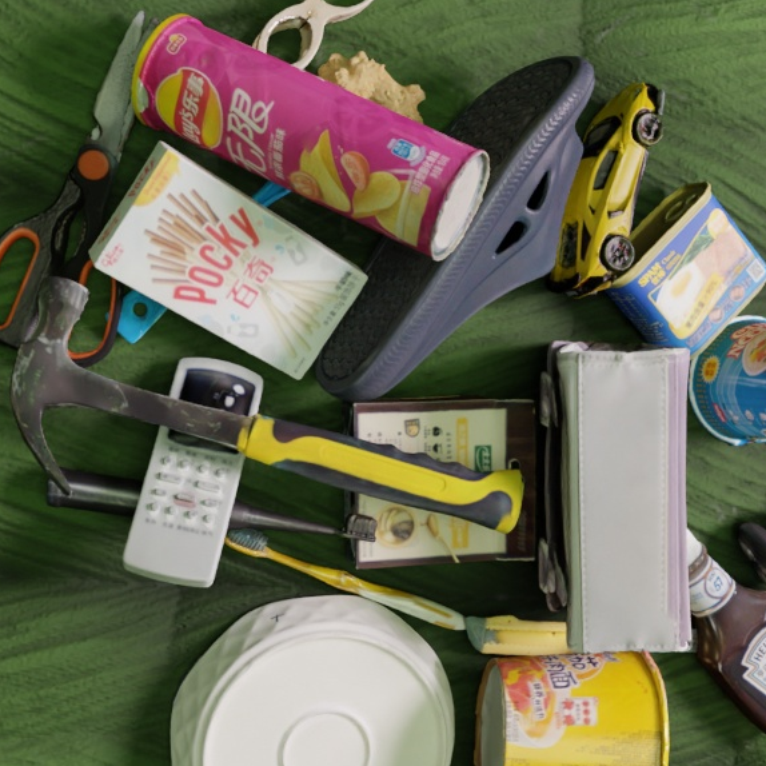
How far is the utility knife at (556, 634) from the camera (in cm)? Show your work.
Opposite edges: (467, 634), (694, 634)
Real size across the view ≈ 17.0 cm
Size in the image = 694 - 467 = 227 px
Focal length ≈ 1220 px
Depth = focal length × real size / size in the image = 1220 × 17.0 / 227 = 91.4 cm
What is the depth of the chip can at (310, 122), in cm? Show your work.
Opposite edges: (139, 55), (476, 212)
Real size across the view ≈ 22.3 cm
Size in the image = √((476 - 139)² + (212 - 55)²) = 372 px
Depth = focal length × real size / size in the image = 1220 × 22.3 / 372 = 73.1 cm
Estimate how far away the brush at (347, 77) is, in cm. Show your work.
Opposite edges: (117, 330), (423, 92)
Real size across the view ≈ 25.3 cm
Size in the image = √((423 - 117)² + (330 - 92)²) = 388 px
Depth = focal length × real size / size in the image = 1220 × 25.3 / 388 = 79.6 cm
